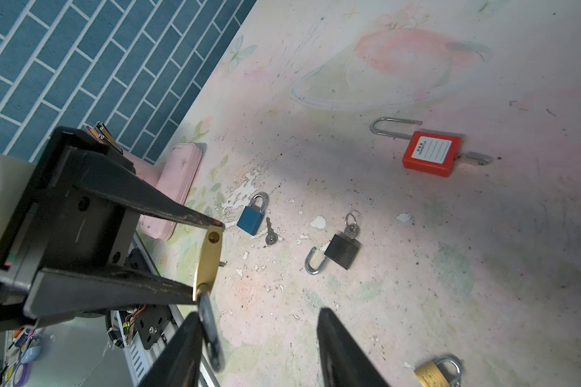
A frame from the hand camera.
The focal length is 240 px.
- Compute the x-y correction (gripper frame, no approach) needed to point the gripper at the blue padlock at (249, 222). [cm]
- The sideways and vertical offset from the gripper's axis to the blue padlock at (249, 222) is 0.7 cm to the left and 13.5 cm down.
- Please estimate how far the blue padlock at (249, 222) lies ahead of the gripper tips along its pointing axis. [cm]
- 25.3 cm in the pointing direction.
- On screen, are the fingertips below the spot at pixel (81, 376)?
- Nope.
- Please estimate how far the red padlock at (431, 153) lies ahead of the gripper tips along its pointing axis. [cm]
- 18.9 cm in the pointing direction.
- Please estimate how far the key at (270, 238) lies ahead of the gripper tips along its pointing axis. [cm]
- 22.8 cm in the pointing direction.
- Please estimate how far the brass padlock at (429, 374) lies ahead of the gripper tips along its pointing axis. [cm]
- 5.6 cm in the pointing direction.
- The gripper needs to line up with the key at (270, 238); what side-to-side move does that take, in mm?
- Looks like 25 mm to the right.
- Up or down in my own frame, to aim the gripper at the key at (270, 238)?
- In the gripper's frame, pointing straight at the key at (270, 238) requires the gripper to move down.
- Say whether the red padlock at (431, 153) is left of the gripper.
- nope
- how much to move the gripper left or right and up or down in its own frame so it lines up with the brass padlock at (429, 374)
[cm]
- Go 15.5 cm to the right and 15.0 cm down.
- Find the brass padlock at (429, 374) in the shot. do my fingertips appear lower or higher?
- The fingertips are higher in the shot.
